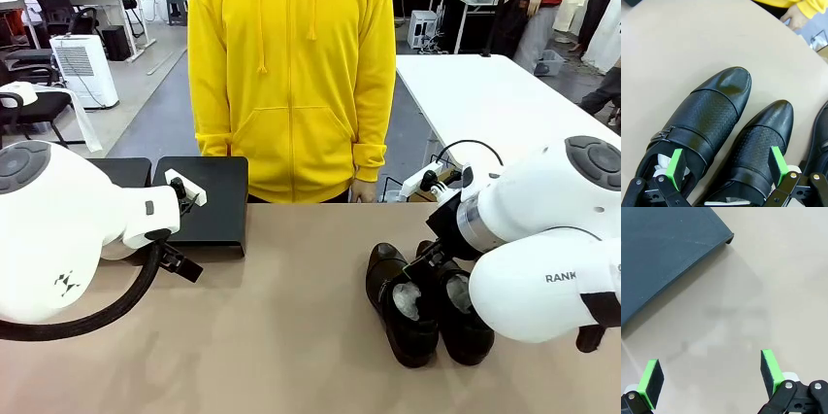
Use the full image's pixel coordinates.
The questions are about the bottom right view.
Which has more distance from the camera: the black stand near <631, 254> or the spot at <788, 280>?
The spot at <788, 280>
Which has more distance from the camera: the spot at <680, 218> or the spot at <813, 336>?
The spot at <813, 336>
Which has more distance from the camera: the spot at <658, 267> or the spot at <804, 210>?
The spot at <804, 210>
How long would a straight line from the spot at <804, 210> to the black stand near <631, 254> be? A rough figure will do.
27 cm
